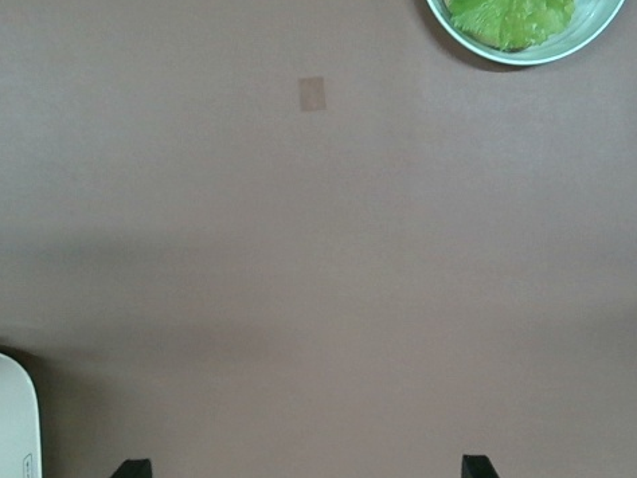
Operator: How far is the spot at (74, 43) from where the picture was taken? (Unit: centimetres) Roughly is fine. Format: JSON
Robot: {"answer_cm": 49}
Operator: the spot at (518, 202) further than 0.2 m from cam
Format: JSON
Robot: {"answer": true}
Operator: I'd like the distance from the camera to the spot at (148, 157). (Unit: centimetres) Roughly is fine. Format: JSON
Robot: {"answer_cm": 50}
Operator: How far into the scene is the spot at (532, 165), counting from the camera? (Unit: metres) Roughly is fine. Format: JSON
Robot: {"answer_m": 0.50}
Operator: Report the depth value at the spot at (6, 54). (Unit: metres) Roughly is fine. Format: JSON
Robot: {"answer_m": 0.49}
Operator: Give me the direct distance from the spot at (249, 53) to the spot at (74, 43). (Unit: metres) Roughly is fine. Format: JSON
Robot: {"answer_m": 0.16}
